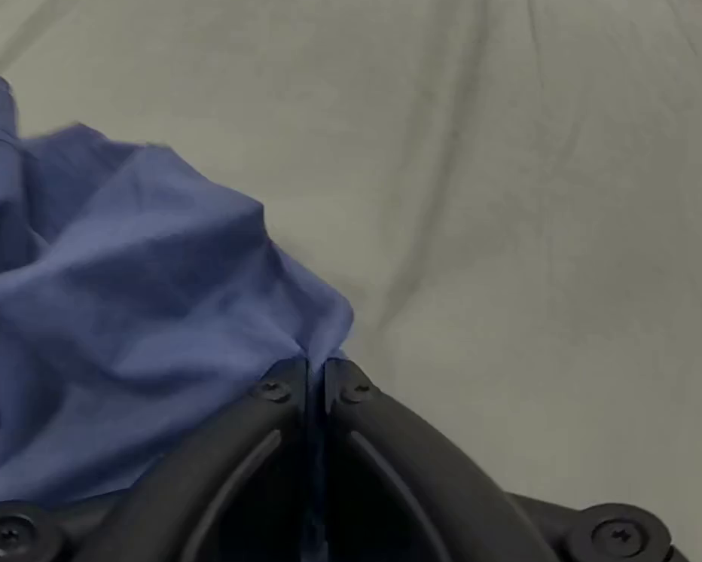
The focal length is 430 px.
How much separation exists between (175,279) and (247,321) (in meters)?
0.023

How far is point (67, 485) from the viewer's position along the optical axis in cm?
9.4

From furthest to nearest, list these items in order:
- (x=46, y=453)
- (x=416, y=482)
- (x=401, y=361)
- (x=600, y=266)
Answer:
1. (x=600, y=266)
2. (x=401, y=361)
3. (x=46, y=453)
4. (x=416, y=482)

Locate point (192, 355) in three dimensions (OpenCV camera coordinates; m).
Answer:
(-0.042, 0.021, 0.110)

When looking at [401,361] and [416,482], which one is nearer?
[416,482]

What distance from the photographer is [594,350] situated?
0.147 m

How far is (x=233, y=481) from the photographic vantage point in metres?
0.070

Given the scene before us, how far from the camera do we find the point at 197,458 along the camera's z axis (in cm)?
7.2

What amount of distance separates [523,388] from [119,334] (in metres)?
0.126

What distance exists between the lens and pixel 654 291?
160 millimetres

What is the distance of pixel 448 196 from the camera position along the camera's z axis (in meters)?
0.155

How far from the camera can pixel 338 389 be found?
0.313 feet

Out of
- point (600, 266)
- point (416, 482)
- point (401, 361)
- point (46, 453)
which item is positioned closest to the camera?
point (416, 482)

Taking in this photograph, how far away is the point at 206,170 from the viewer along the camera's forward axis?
0.140 meters

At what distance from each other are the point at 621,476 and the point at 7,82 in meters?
0.298

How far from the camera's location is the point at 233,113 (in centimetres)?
14.9

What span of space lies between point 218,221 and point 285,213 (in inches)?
1.36

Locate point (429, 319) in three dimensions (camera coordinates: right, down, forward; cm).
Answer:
(2.6, 1.3, 14.0)

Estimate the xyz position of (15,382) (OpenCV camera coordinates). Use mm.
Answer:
(-90, 33, 93)

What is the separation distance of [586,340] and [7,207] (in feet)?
0.645

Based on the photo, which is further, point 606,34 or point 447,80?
point 606,34

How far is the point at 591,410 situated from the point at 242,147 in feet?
0.524

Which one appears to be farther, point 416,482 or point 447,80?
point 447,80
